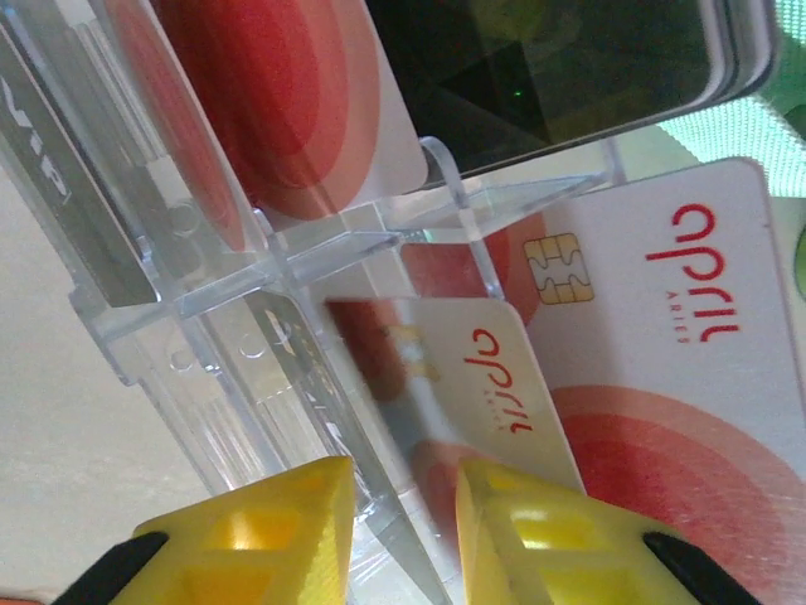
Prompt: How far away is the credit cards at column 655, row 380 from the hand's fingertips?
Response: 4.7 centimetres

